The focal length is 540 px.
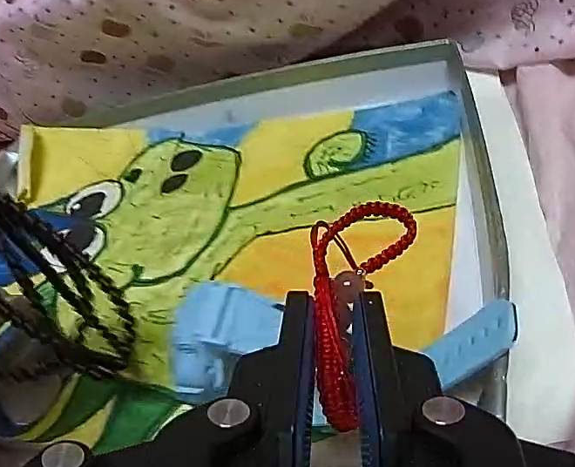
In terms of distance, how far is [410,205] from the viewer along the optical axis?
24.8 centimetres

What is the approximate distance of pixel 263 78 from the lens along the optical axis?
332mm

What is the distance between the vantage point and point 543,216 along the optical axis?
0.707 feet

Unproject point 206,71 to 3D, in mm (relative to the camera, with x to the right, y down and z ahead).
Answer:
(-56, -109, 349)

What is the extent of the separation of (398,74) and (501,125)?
0.07 meters

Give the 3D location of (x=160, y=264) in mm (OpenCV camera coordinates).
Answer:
(-67, 17, 277)

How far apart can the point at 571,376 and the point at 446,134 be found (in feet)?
0.51

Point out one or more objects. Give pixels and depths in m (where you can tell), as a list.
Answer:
- red braided cord bracelet (332, 332)
- rubber strap (219, 332): 0.156 m

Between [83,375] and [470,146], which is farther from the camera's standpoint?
[470,146]

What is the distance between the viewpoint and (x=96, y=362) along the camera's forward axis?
22.8 centimetres

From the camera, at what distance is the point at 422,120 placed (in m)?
0.29

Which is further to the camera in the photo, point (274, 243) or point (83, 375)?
point (274, 243)

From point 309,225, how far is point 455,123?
0.10 metres

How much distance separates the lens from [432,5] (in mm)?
332

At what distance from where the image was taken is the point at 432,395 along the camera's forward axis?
89mm

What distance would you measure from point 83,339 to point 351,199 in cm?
15.2

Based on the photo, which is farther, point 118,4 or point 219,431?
point 118,4

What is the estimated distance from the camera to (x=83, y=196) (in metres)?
0.36
